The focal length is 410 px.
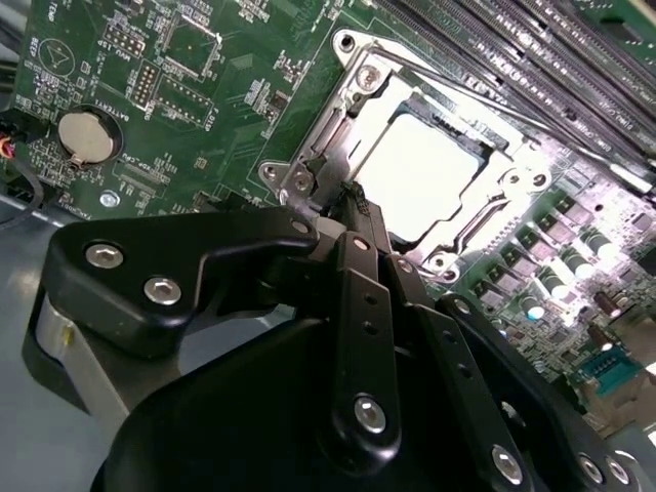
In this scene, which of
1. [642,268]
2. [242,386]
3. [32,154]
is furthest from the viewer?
[642,268]

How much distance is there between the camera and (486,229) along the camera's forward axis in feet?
0.573

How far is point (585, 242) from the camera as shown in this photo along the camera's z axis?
0.181 m

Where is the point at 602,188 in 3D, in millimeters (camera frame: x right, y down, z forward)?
(115, -23, 168)

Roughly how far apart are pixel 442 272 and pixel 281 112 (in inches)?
3.89

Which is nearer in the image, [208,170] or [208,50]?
[208,50]

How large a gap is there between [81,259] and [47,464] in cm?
26.1

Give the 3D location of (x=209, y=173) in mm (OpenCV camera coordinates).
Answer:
(-48, -28, 166)

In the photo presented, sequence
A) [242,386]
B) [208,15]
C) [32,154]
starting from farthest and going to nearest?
[32,154], [208,15], [242,386]

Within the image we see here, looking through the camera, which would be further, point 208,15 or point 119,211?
point 119,211

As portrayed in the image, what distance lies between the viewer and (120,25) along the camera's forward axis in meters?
0.138

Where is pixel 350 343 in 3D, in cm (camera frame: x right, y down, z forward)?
(0.4, 1.9, 7.6)

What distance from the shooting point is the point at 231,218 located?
102 mm

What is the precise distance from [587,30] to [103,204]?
19.6 centimetres

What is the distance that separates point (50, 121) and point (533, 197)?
0.197 m

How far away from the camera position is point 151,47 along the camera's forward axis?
0.142 m

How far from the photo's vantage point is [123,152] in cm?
16.2

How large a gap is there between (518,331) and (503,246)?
0.055 meters

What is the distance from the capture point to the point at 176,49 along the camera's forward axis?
0.142m

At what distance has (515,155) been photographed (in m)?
0.160

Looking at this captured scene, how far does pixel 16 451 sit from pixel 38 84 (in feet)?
0.732

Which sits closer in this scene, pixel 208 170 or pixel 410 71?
pixel 410 71

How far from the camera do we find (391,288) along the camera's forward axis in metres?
0.115
